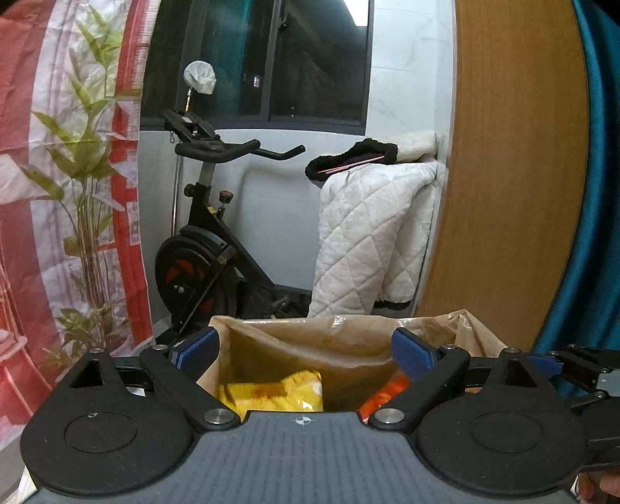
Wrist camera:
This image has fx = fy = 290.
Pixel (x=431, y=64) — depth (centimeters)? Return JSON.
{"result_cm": 83.6}

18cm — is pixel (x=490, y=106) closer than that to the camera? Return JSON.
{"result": false}

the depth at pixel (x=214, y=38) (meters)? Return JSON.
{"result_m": 1.228}

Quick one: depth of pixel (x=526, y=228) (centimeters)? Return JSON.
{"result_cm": 43.1}

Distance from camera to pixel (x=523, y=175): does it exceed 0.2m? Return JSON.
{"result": true}

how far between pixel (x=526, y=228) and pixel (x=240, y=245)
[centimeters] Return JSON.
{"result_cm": 90.2}

